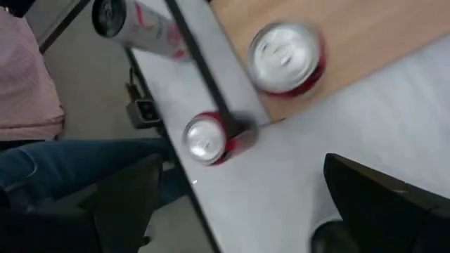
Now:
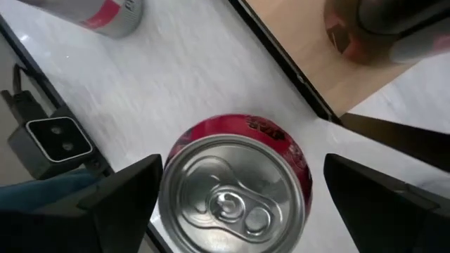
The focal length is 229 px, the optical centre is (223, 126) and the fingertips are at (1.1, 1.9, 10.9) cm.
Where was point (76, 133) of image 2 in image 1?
[153, 109]
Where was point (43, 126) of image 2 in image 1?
[141, 104]
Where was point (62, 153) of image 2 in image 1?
[147, 118]
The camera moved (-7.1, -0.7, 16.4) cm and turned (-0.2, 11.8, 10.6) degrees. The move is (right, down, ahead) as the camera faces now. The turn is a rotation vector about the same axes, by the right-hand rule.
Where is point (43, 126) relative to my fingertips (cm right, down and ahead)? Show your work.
Same point in image 1: (141, 104)
Lens distortion: small
With the camera's turn undone = (141, 104) rotated by (0.2, -11.8, -10.6) degrees = (80, 123)
Disparity in x = 80 - 43 = 37 px
Pixels from centre = 80 - 223 = -143 px
Depth = (focal length * move right - pixels from centre * move ahead) / disparity = (229 * (-7.1) - (-143) * 16.4) / 37 = (-1625.9 - (-2345.2)) / 37 = 719.3 / 37 = 19.4 cm
Right of the camera: about -15.4 cm
Down from the camera: about 0.0 cm
Offset = (right, down, depth) - fingertips = (-15.4, 0.0, 19.4) - (1.1, 1.9, 10.9) = (-16.5, -1.9, 8.5) cm
Is that point where the fingertips would close? no
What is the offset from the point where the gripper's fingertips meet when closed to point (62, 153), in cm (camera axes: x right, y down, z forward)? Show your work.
Same point in image 1: (147, 118)
Lens distortion: small
With the camera's turn undone = (147, 118) rotated by (0.2, -11.8, -10.6) degrees = (90, 137)
Disparity in x = 90 - 62 = 28 px
Pixels from centre = 90 - 223 = -133 px
Depth = (focal length * move right - pixels from centre * move ahead) / disparity = (229 * (-7.1) - (-133) * 16.4) / 28 = (-1625.9 - (-2181.2)) / 28 = 555.3 / 28 = 19.8 cm
Right of the camera = (x - centre x) * depth / focal length = (62 - 223) * 19.8 / 229 = -13.9 cm
Down from the camera = (y - centre y) * depth / focal length = (153 - 126) * 19.8 / 229 = 2.3 cm
Offset = (right, down, depth) - fingertips = (-13.9, 2.3, 19.8) - (1.1, 1.9, 10.9) = (-15.0, 0.4, 8.9) cm
Is that point where the fingertips would close? no
